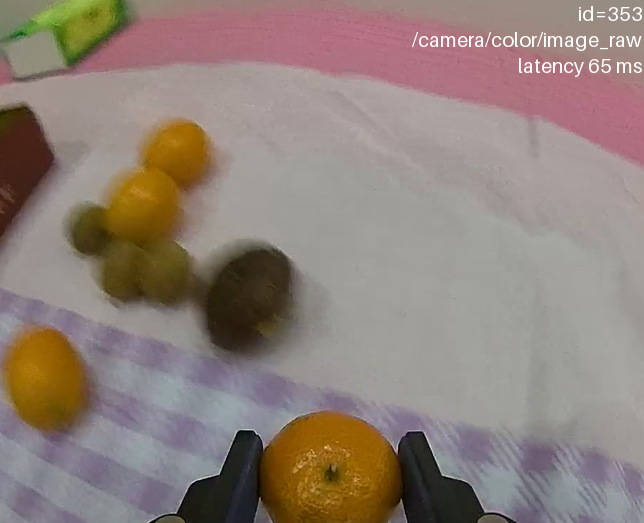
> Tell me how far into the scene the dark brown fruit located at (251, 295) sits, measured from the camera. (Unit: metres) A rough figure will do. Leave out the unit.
0.15
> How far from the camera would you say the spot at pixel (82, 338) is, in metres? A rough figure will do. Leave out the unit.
0.17
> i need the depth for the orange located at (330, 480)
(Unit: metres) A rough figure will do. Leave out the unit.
0.09
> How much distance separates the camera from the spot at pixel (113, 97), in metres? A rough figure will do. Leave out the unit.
0.31
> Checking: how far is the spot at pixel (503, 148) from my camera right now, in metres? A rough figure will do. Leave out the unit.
0.25
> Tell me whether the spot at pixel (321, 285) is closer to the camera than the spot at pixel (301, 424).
Nope
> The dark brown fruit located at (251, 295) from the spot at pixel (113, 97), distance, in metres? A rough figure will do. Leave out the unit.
0.27
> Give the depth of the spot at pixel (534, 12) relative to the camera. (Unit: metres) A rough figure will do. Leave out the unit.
0.34
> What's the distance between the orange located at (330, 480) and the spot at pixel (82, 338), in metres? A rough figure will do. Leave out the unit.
0.13
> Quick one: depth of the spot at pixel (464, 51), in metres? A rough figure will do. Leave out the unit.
0.35
